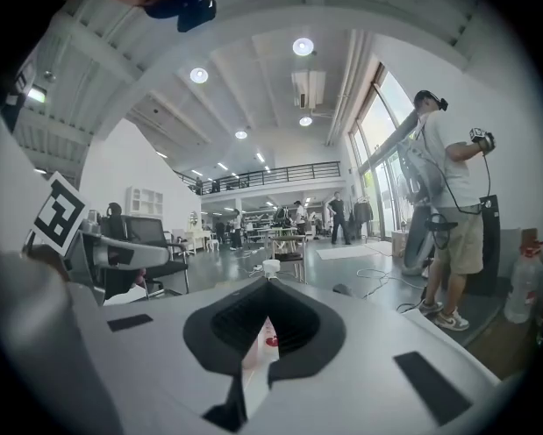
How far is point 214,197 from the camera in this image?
6.270 m

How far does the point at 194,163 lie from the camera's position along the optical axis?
6.700 metres

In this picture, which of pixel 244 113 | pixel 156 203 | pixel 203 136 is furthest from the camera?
pixel 203 136

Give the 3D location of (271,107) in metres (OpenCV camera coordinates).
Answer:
(-0.001, -4.551, 4.512)

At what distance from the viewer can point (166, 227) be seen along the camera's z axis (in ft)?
10.169

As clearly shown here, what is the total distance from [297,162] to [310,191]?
4.729ft

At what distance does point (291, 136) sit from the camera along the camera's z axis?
567.3 cm

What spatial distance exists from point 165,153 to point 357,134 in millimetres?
9481

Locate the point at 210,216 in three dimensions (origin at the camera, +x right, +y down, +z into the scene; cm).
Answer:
(-315.6, -5.6, 646.3)

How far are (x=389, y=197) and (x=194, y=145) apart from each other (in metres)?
8.707

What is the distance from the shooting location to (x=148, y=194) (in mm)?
2630

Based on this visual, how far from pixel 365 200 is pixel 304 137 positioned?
4.014 meters

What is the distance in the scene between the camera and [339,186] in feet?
16.615

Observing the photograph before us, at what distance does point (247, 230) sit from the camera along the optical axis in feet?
17.545

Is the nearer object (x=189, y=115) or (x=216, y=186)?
(x=189, y=115)

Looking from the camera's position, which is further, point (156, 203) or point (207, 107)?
point (207, 107)

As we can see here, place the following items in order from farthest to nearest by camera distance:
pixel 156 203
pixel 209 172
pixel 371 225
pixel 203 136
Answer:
1. pixel 209 172
2. pixel 203 136
3. pixel 371 225
4. pixel 156 203

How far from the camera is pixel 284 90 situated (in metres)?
3.629

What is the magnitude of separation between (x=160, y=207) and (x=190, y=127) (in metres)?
4.233

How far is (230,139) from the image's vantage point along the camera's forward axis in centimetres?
608.8

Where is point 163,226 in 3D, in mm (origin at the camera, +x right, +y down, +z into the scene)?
(-2925, 270, 3022)

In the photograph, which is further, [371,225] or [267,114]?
[267,114]

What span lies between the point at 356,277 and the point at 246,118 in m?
6.495
